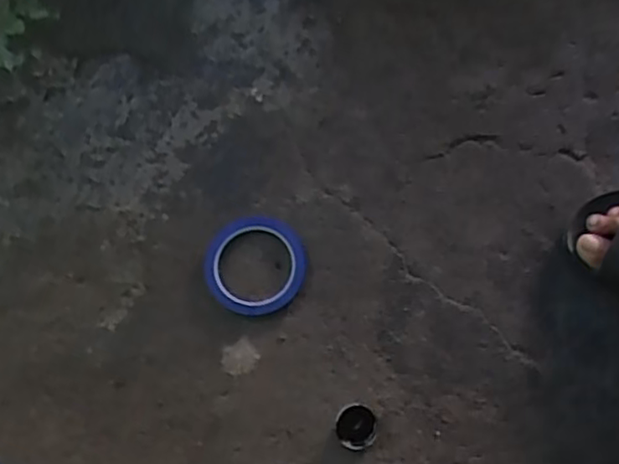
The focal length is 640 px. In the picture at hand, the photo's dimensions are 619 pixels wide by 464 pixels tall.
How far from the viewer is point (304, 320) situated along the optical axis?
0.650m

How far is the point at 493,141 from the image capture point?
0.667 meters

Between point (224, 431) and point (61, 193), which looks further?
point (61, 193)

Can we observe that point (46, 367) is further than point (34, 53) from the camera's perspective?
No

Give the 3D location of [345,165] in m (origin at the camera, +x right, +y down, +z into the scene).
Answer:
(0.039, -0.071, 0.681)

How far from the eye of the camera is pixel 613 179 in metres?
0.649

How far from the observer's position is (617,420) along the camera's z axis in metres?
0.598

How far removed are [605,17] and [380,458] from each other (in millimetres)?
529

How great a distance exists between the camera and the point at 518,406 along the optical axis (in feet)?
2.007

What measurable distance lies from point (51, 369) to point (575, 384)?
52.0 cm

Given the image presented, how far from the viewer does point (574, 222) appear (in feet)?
2.089

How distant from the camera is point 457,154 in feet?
2.194

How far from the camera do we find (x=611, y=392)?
1.974 ft

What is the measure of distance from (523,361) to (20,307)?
0.512m

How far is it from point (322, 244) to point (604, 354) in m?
0.298

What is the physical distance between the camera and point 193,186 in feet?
2.261

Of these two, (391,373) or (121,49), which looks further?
(121,49)

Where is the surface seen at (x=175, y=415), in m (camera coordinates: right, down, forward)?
(-0.132, 0.181, 0.640)

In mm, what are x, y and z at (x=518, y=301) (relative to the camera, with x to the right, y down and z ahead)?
(209, 69, 632)

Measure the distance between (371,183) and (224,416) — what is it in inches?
10.98

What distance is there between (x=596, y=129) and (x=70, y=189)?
0.567 m
